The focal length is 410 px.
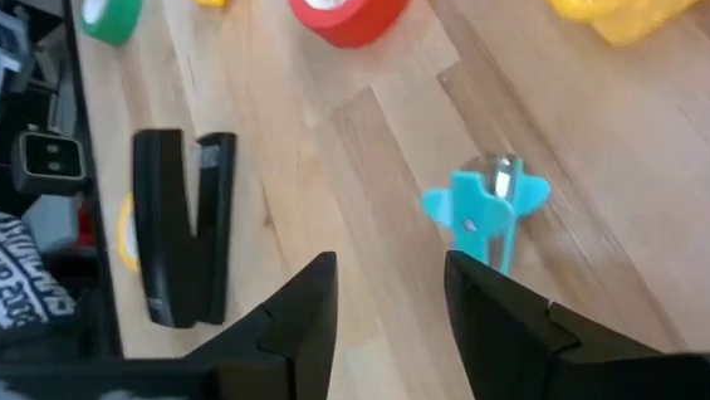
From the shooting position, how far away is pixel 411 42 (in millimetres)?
193

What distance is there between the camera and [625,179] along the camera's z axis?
5.39 inches

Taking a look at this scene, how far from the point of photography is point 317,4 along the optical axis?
0.20m

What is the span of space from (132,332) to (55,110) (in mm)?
2755

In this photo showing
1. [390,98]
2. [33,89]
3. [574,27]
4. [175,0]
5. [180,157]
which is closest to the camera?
[574,27]

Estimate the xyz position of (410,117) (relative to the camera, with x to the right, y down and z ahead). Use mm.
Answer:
(26, -38, 189)

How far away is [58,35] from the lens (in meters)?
2.45

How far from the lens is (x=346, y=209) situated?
0.673ft

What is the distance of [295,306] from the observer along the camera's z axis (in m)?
0.07

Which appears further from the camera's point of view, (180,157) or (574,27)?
(180,157)

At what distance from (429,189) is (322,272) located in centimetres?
10.1

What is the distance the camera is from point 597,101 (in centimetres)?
14.4

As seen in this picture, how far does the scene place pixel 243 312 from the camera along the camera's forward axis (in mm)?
241

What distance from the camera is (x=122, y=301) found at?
322mm

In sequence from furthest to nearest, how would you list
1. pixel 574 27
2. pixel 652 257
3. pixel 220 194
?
pixel 220 194, pixel 574 27, pixel 652 257

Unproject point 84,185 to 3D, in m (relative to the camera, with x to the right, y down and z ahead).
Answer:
(-0.240, -0.013, 0.364)

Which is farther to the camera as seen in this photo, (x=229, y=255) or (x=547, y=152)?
(x=229, y=255)

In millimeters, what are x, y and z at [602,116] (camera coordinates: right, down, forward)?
(88, -30, 143)

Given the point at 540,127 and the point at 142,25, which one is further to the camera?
the point at 142,25

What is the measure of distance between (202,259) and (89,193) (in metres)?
0.20

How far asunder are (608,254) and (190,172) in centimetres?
25.2

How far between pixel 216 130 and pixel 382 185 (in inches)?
5.43

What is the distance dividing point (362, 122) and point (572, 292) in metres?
0.12
